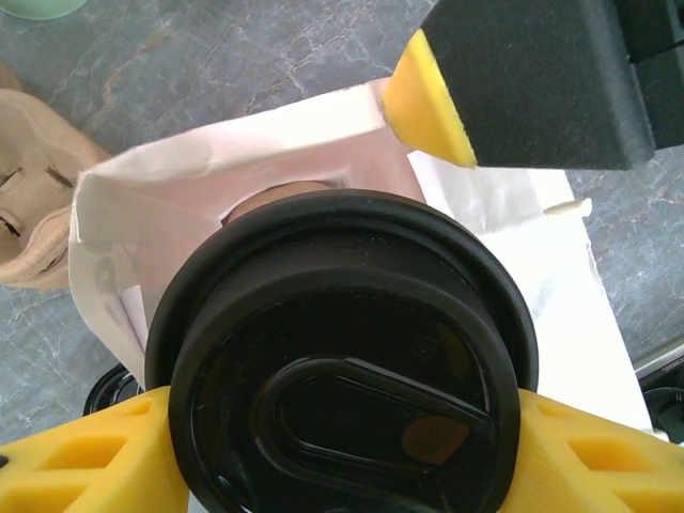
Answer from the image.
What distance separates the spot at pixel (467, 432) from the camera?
0.085 metres.

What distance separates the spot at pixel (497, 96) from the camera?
0.092 metres.

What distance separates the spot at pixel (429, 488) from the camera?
0.087 metres.

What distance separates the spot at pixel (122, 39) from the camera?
0.356 metres.

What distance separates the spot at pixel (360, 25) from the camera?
0.381 metres.

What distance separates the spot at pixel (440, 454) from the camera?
0.087 metres.

